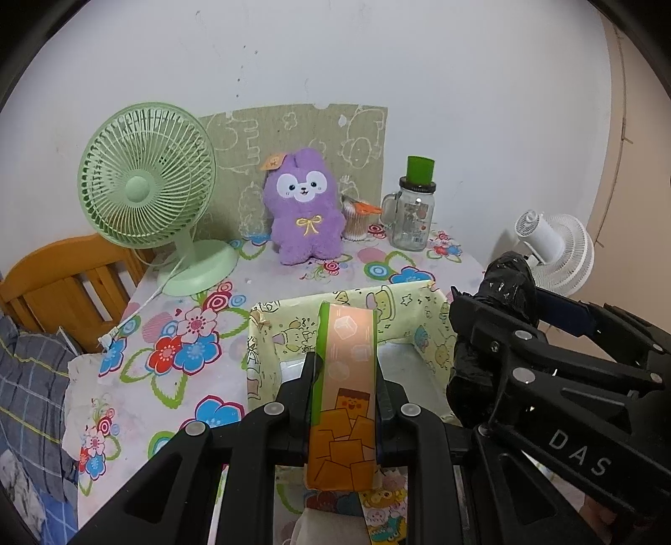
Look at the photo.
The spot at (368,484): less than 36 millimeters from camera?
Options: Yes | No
No
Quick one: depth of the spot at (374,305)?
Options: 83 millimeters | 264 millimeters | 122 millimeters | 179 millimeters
264 millimeters
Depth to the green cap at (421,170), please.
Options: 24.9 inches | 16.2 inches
16.2 inches
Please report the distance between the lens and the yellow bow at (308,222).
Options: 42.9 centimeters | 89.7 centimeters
42.9 centimeters
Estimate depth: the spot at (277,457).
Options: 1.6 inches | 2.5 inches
2.5 inches
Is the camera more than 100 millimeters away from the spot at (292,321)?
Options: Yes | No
Yes
